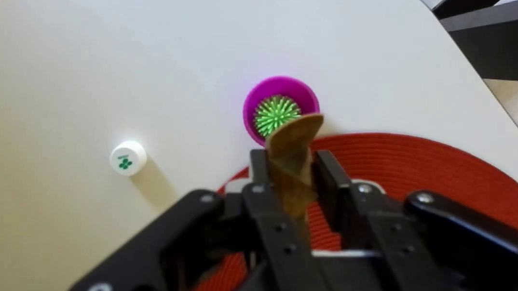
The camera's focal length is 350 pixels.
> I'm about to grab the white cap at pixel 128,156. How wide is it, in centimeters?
3.2 centimeters
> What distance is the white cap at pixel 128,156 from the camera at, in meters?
0.319 meters
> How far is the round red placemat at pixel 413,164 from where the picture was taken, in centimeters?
30.2 centimeters
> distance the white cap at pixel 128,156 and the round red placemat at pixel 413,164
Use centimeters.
24.9 centimeters
